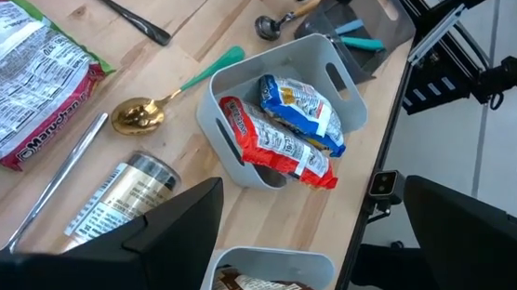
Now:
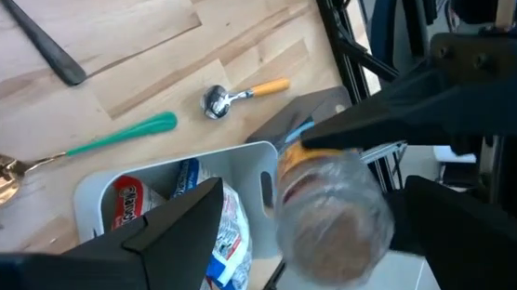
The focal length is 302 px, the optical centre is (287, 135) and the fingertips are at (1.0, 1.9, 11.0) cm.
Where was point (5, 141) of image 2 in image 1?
[144, 90]
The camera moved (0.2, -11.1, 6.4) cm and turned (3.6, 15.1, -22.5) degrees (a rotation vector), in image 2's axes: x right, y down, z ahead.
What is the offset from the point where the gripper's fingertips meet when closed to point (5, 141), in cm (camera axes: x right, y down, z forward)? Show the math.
Match in image 1: (144, 90)
Lens distortion: small
Without the rotation = (144, 90) rotated by (-3.6, -15.1, 22.5) degrees = (67, 27)
Disparity in y = 27 − 141 = -114 px
Pixels from centre = 27 − 135 = -108 px
Depth = (focal length × move down − pixels from centre × move ahead) / disparity = (302 × (-11.1) − (-108) × 6.4) / (-114) = (-3352.2 − (-691.2)) / (-114) = -2661 / (-114) = 23.3 cm
Right of the camera ≈ -22.1 cm
Down from the camera ≈ 0.5 cm
From the fingertips = (right, down, depth) − fingertips = (-22.1, 0.5, 23.3) − (1.0, 1.9, 11.0) = (-23.1, -1.4, 12.3) cm
Between the fingers? no
